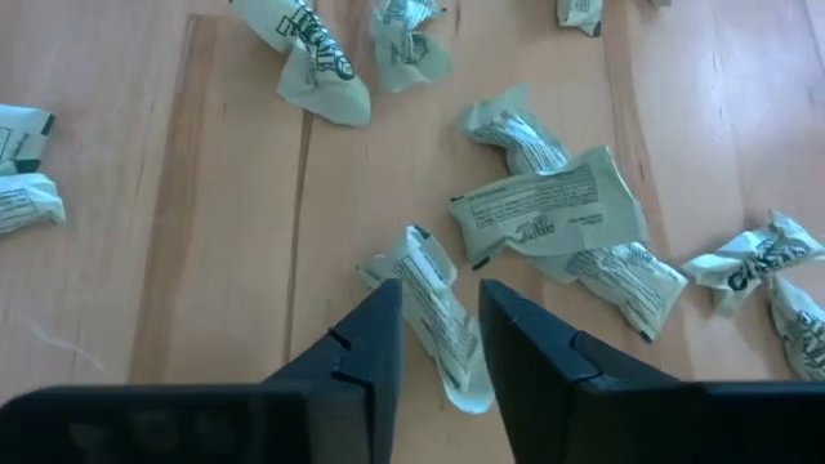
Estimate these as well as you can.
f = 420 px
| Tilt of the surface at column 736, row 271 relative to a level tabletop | 14° |
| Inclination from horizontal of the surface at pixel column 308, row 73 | 50° |
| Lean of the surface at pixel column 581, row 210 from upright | 60° |
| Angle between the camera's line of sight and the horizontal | 75° |
